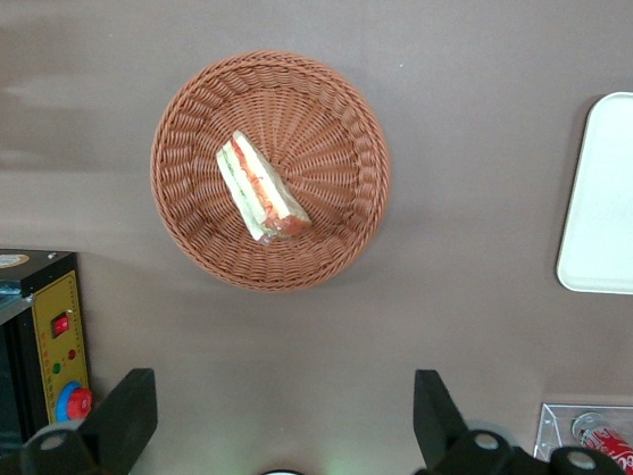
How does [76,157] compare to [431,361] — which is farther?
[431,361]

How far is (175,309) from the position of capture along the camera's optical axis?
0.650 m

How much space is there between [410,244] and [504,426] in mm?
332

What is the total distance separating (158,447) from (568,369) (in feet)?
2.139

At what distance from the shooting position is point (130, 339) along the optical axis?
0.667m

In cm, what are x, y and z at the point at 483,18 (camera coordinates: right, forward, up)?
(20.3, 52.9, 26.6)

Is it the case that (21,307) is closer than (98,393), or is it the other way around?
(21,307)

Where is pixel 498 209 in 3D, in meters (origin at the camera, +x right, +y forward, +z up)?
(0.245, 0.591, 0.038)

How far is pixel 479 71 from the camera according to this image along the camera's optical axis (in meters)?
0.545

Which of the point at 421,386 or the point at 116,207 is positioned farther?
the point at 116,207

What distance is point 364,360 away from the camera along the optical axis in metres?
0.659

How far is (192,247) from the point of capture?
1.872 ft

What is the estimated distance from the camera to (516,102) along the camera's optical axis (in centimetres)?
55.3

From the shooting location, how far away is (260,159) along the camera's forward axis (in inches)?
20.49

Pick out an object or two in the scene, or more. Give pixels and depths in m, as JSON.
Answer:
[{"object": "basket", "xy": [189, 127], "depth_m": 0.552}, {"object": "tray", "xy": [631, 196], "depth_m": 0.575}, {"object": "sandwich", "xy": [261, 190], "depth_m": 0.499}]

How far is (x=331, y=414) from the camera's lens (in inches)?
27.03

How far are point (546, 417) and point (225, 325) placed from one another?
50.7cm

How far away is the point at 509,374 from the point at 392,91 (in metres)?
0.447
